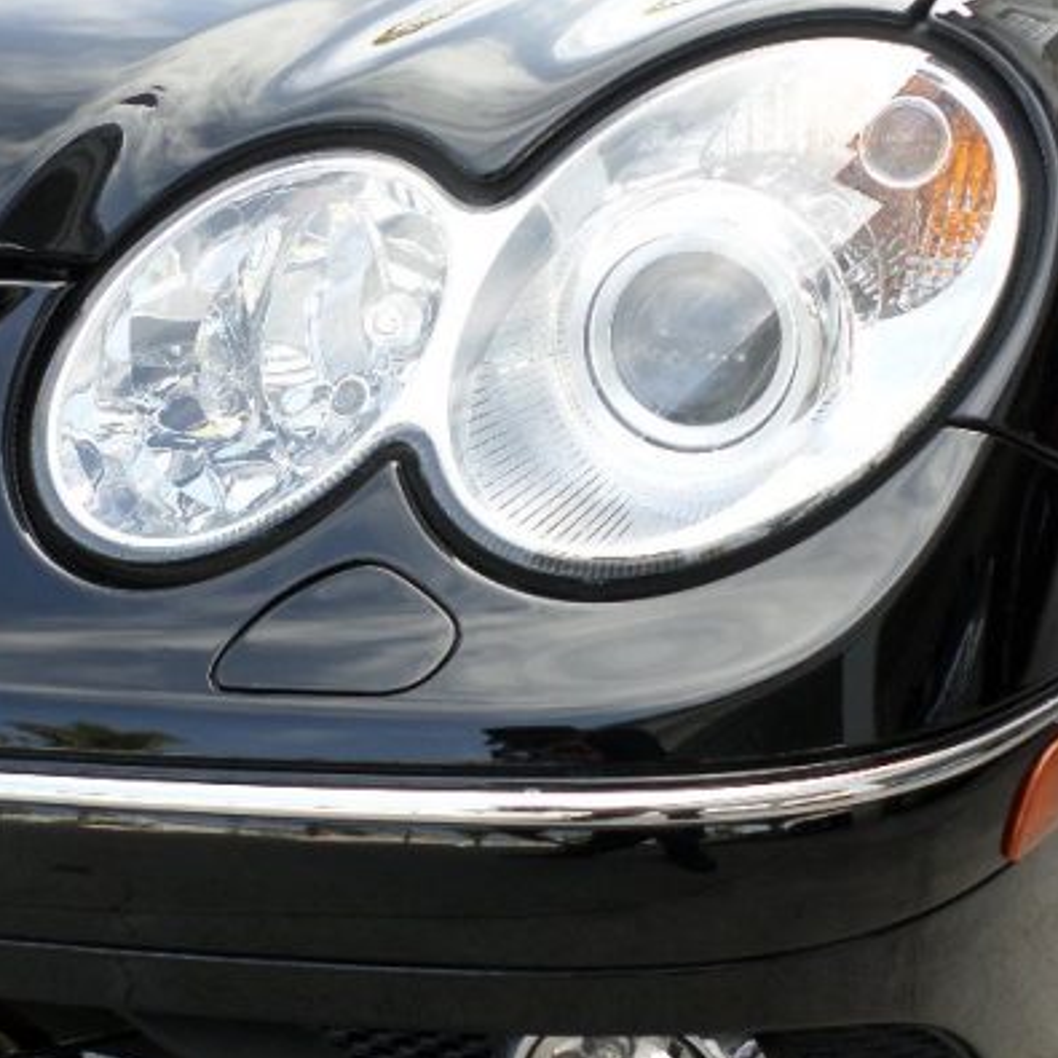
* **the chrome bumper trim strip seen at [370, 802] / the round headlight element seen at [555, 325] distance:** 0.24 metres
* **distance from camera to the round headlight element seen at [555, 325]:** 1.36 metres
